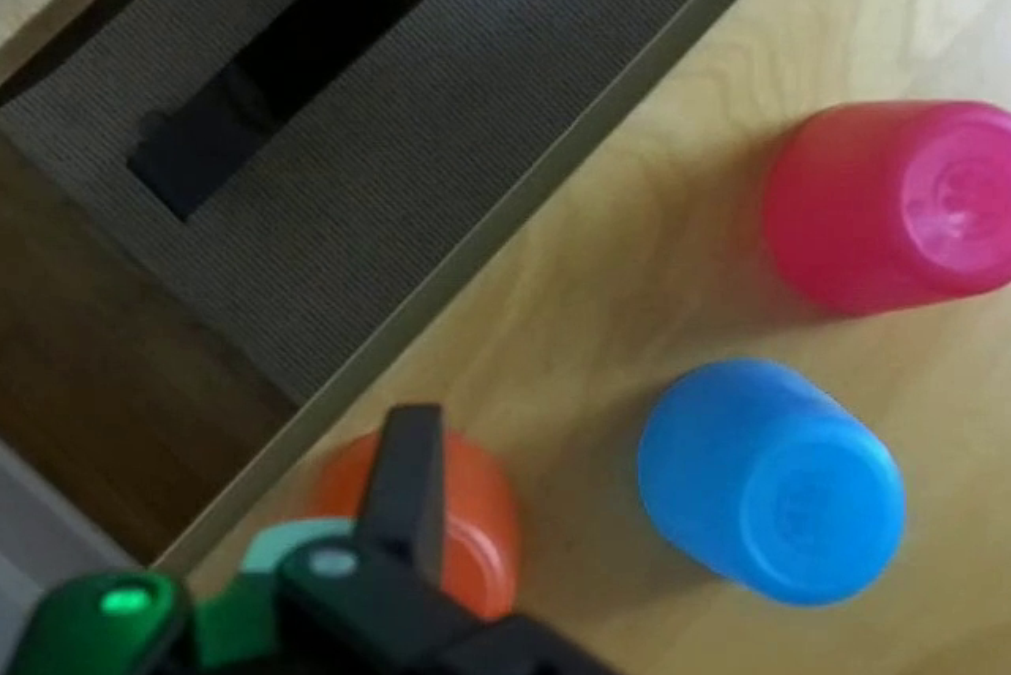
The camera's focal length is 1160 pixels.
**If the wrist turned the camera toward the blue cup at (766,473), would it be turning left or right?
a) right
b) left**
a

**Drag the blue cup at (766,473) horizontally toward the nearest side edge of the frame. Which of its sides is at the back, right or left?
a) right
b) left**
b

